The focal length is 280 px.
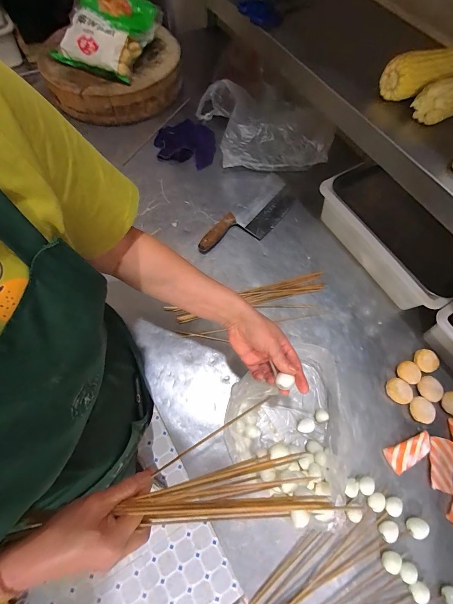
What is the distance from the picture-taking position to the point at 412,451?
0.478 m

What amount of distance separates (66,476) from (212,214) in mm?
557

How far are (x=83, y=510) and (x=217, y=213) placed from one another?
0.584 m

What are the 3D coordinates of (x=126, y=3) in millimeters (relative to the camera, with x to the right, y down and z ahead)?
(-208, -623, 593)

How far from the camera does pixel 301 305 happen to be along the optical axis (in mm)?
612

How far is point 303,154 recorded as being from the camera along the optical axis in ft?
2.131

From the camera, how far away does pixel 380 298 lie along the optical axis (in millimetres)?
609

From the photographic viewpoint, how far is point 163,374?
541mm

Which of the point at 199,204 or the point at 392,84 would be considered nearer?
the point at 392,84

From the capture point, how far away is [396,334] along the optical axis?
58.3 cm

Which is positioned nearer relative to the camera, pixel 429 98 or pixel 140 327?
pixel 429 98

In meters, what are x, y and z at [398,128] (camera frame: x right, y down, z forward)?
(0.263, -0.265, 0.435)

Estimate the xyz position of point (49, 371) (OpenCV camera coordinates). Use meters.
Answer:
(-0.152, 0.060, 0.245)

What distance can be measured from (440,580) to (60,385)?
59.2 cm

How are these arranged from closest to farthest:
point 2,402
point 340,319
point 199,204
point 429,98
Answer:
point 2,402 < point 429,98 < point 340,319 < point 199,204

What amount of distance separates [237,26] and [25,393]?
0.643 metres

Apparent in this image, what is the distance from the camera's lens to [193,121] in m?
0.710

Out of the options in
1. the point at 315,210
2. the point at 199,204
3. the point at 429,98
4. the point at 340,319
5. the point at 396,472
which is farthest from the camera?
the point at 315,210

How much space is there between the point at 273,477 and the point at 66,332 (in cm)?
31.9

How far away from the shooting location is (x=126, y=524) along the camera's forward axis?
0.279 metres

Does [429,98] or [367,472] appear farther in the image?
[367,472]

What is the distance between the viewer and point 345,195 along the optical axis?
629mm

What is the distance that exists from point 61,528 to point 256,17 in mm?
727
